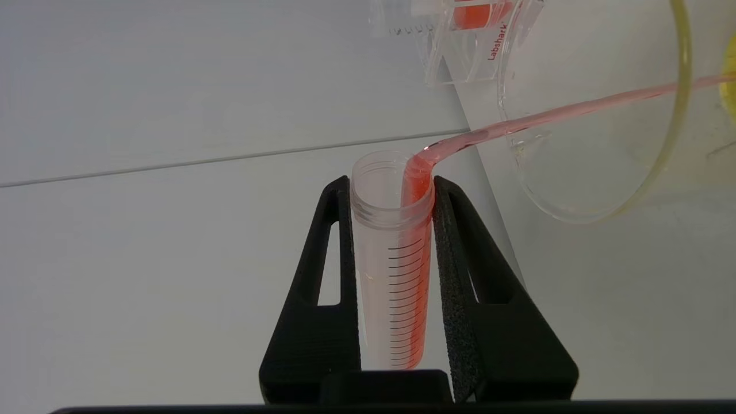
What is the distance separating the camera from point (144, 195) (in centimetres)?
39.4

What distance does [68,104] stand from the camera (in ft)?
1.408

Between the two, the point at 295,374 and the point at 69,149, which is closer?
the point at 295,374

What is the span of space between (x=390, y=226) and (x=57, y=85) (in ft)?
1.672

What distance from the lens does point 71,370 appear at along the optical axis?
328mm

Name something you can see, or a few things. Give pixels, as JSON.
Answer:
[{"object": "clear graduated test tube", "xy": [390, 259]}]

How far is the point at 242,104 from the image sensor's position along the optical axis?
0.442 m

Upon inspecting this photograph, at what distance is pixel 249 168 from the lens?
41.2 cm

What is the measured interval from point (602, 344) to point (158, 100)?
1.684 feet

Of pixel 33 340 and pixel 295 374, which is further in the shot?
pixel 33 340

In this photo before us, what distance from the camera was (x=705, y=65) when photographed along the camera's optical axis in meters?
0.166

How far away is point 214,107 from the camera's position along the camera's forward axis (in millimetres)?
438

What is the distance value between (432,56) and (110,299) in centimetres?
37.3

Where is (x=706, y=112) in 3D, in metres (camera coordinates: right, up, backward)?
(0.156, 0.041, -0.167)

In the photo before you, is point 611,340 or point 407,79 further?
point 407,79

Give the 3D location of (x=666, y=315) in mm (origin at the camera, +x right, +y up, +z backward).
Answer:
(187, -69, -228)

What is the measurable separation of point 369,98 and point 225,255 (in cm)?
24.9

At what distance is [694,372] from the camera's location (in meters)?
0.214
